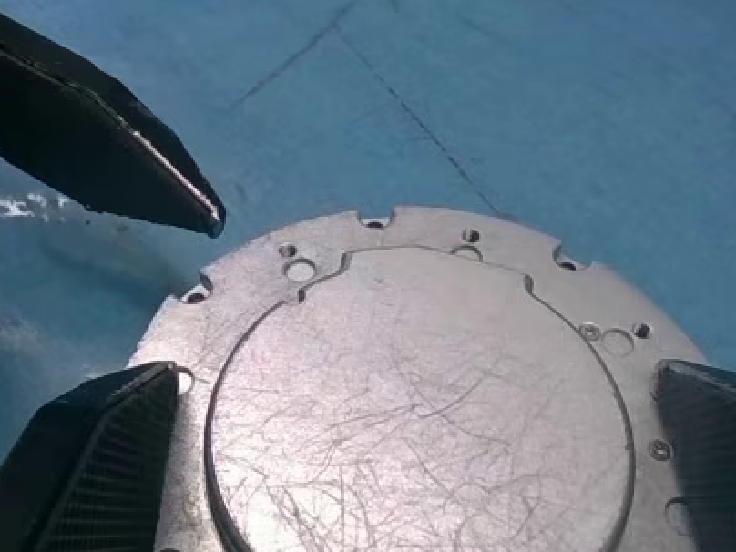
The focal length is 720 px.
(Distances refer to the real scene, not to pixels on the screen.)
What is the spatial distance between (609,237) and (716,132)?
0.064 m

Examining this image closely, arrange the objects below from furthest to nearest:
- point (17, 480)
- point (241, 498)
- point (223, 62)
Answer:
1. point (223, 62)
2. point (241, 498)
3. point (17, 480)

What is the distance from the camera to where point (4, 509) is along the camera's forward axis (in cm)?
6.2

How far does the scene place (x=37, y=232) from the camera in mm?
177

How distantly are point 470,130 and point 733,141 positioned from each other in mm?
82

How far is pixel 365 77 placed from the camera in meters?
0.229

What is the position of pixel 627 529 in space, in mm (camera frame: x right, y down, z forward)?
(33, 32, 90)

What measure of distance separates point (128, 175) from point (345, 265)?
0.163 ft

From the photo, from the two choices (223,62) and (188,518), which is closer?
(188,518)

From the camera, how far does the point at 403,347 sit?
0.103m

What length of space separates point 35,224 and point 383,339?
0.380 ft

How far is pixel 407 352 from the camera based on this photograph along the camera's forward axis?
0.103 metres

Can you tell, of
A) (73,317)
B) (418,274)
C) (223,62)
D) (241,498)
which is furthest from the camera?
(223,62)

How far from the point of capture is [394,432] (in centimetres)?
9.4

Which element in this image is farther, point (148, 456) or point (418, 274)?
point (418, 274)

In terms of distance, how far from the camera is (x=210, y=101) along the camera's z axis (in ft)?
0.706

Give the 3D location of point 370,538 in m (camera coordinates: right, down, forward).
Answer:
(0.000, 0.031, 0.084)

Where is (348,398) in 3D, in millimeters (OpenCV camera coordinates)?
(-2, 17, 97)

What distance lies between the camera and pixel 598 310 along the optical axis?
0.113 metres

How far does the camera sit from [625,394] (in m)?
0.102

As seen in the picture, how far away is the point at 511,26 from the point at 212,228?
0.161 m

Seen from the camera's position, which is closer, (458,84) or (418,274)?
(418,274)
